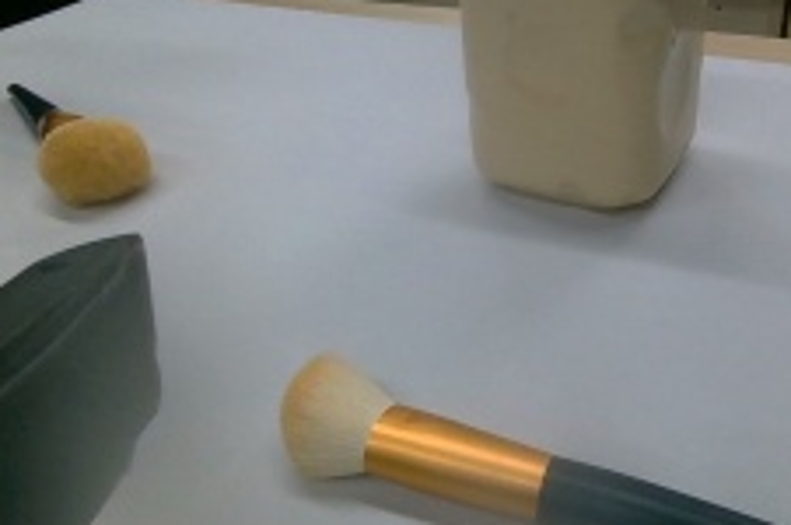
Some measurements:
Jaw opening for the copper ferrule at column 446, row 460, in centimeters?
1.7 cm

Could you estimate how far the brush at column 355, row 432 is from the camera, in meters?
0.197 m

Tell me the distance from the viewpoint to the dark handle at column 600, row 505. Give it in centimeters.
17.7 cm

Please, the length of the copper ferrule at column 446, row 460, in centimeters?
4.3 cm

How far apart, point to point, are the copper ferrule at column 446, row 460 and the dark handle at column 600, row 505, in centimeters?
3.9 cm

